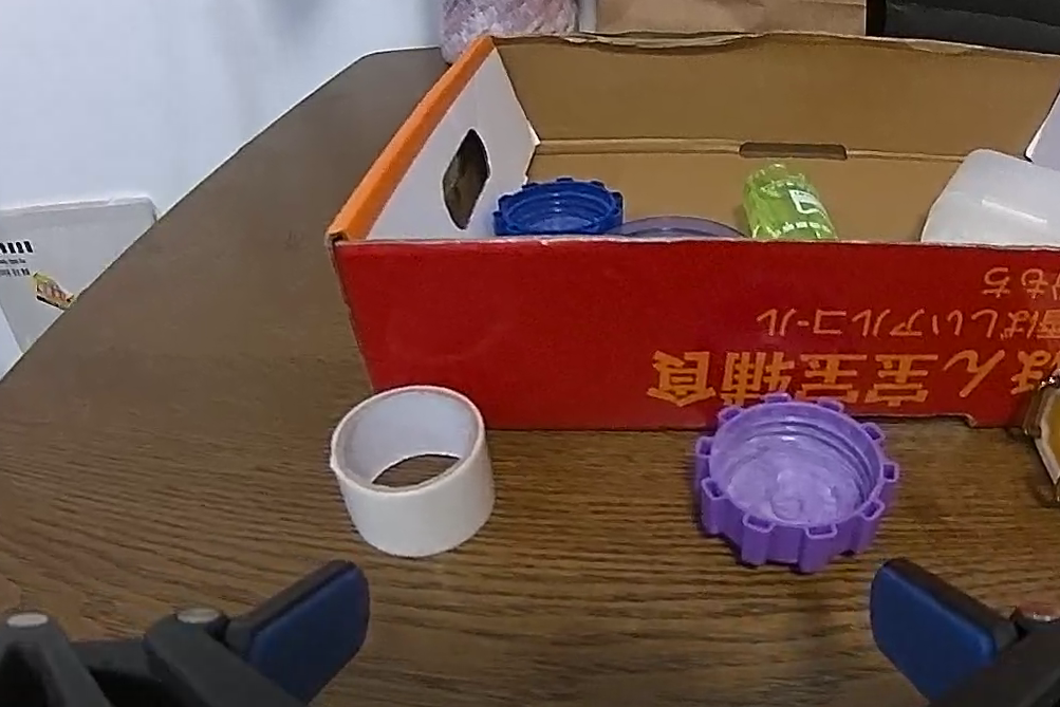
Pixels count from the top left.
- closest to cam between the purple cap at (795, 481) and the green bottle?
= purple cap
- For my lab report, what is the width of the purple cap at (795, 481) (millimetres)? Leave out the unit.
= 55
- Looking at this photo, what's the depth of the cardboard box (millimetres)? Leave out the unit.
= 223
